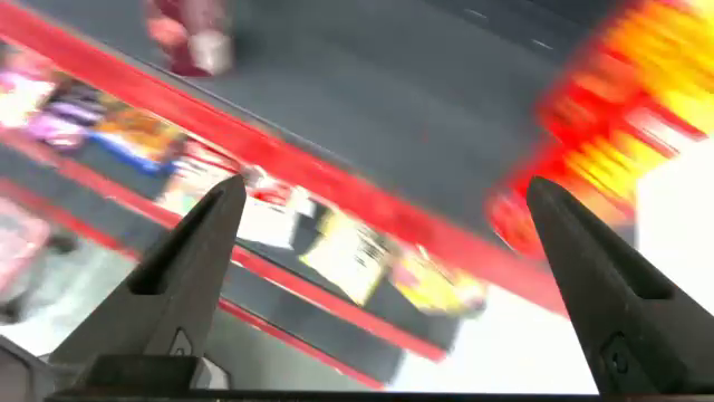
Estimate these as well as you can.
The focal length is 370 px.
- Give an estimate of the distance between pixel (298, 211) and the red can seen at (604, 123).
- 59.4 centimeters
- Give an estimate of the distance between pixel (248, 340) and pixel (70, 47).
- 97.0 centimeters
- Give an estimate of the distance between pixel (281, 126) and pixel (475, 79).
- 23.6 centimeters
- Give an estimate of the distance between pixel (123, 229) and pixel (659, 135).
- 122.8 centimeters
